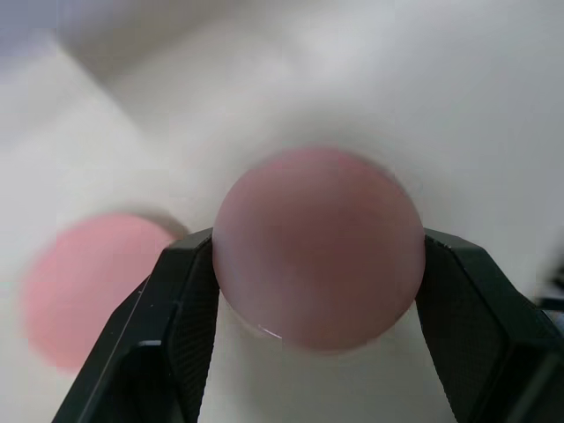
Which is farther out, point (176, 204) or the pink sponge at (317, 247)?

point (176, 204)

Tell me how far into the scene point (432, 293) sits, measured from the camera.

around 0.076 m

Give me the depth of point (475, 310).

around 0.062 m

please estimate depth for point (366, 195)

around 0.081 m

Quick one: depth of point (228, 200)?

around 0.086 m

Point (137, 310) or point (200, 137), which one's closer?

point (137, 310)

